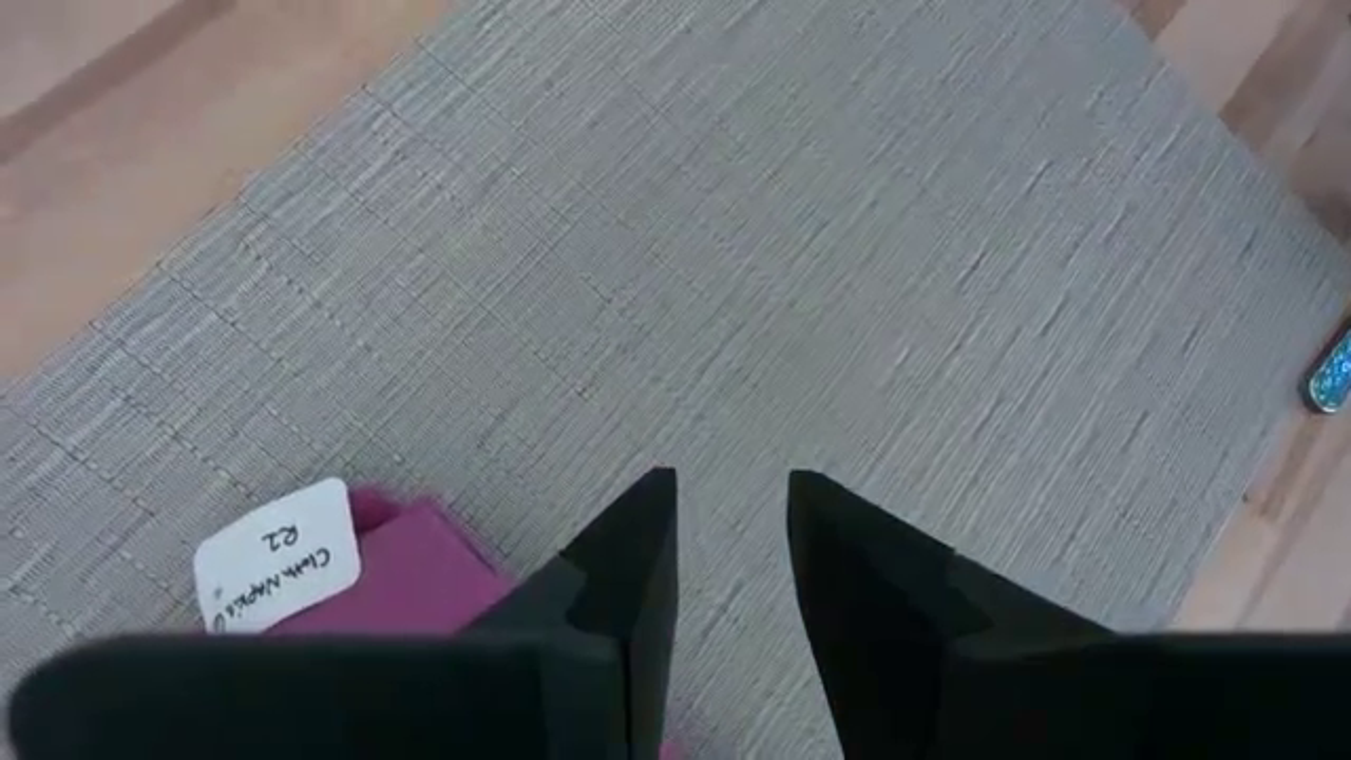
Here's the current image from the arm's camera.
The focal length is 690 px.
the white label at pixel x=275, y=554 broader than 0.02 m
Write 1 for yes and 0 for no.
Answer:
1
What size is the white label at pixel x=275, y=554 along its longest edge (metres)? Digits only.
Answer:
0.05
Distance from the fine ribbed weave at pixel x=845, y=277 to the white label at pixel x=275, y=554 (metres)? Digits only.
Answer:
0.21
